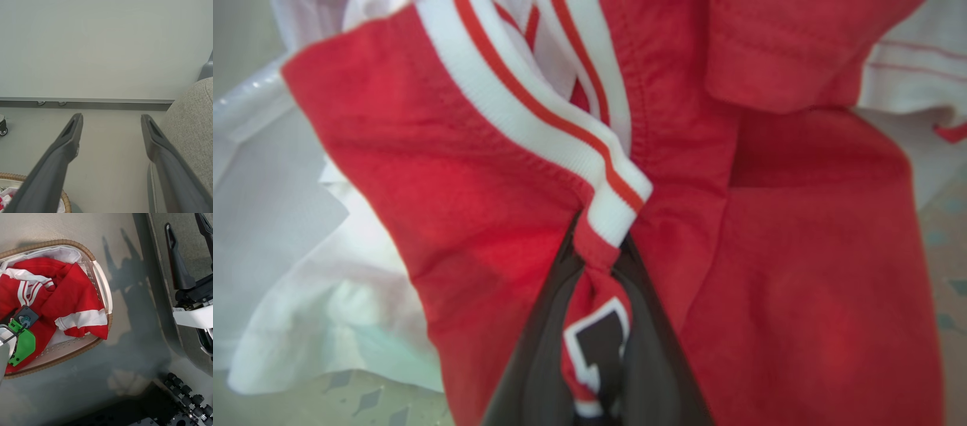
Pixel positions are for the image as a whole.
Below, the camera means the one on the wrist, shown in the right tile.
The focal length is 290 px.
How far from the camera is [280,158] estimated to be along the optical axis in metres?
0.196

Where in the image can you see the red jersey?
(461,207)

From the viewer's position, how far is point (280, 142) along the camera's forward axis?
0.196 metres

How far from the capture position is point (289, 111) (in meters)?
0.194

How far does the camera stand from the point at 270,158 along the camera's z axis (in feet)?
0.643

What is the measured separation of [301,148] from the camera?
0.641ft
